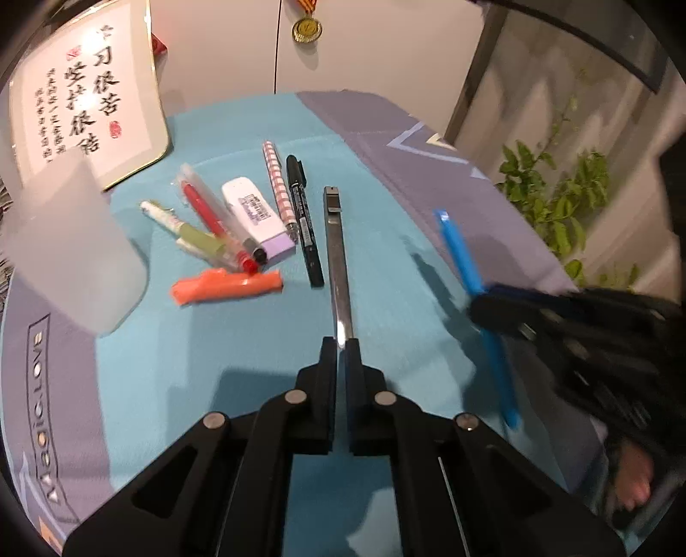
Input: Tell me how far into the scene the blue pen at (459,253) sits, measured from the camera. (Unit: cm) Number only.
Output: 13.3
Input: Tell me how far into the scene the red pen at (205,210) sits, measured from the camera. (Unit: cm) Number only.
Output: 16.3
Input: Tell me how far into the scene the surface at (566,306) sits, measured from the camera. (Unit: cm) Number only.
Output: 9.2
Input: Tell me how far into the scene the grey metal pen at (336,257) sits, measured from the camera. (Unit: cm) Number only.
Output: 16.7
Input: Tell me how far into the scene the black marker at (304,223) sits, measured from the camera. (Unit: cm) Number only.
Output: 17.6
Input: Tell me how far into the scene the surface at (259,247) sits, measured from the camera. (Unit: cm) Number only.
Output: 14.7
